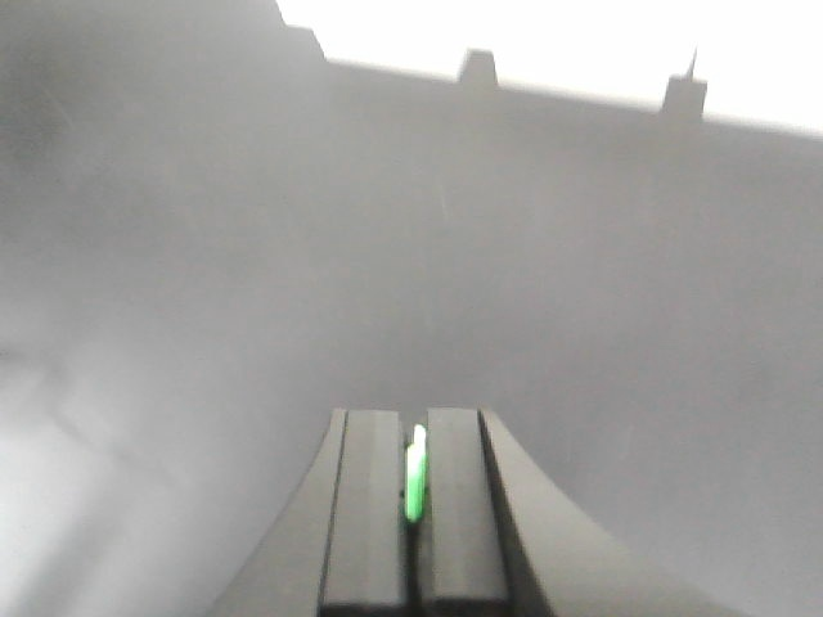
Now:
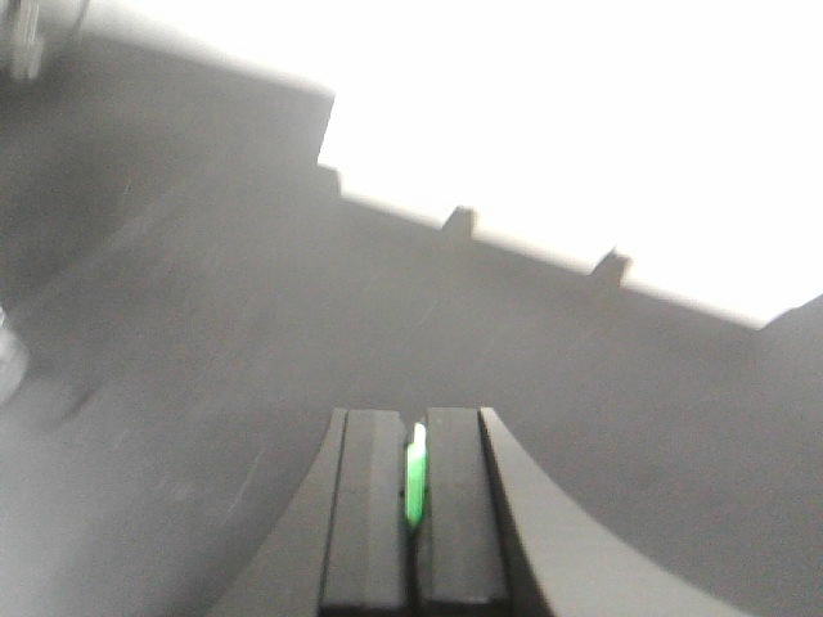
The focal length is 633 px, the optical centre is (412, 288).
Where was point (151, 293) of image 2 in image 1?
[118, 229]
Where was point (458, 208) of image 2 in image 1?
[471, 52]
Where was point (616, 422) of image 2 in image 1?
[706, 314]
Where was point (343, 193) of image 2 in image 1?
[327, 53]
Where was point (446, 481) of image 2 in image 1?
moved
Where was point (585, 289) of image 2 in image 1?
[654, 133]
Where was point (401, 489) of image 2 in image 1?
moved
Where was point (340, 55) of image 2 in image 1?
out of view
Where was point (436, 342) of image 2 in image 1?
[464, 240]
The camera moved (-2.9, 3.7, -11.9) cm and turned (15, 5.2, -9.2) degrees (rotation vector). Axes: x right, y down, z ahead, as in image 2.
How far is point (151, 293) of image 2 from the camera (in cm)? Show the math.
Same point in image 1: (118, 229)
Lens distortion: small
Corrected for the turn = (118, 229) rotated by (-15, -5.2, 9.2) degrees = (45, 343)
Disparity in x = 45 − 151 = -106 px
Pixels from centre = 45 − 412 = -367 px
Depth = (focal length × move right − pixels from centre × move ahead) ÷ disparity = (633 × (-2.9) − (-367) × (-11.9)) ÷ (-106) = (-1835.7 − 4367.3) ÷ (-106) = -6203 ÷ (-106) = 58.5 cm
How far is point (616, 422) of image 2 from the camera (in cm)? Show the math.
Same point in image 1: (706, 314)
Lens distortion: small
Corrected for the turn = (706, 314) rotated by (-15, -5.2, 9.2) degrees = (631, 525)
Disparity in y = 525 − 422 = 103 px
Pixels from centre = 525 − 288 = 237 px
Depth = (focal length × move down − pixels from centre × move ahead) ÷ disparity = (633 × 3.7 − 237 × (-11.9)) ÷ 103 = (2342.1 − (-2820.3)) ÷ 103 = 5162.4 ÷ 103 = 50.1 cm
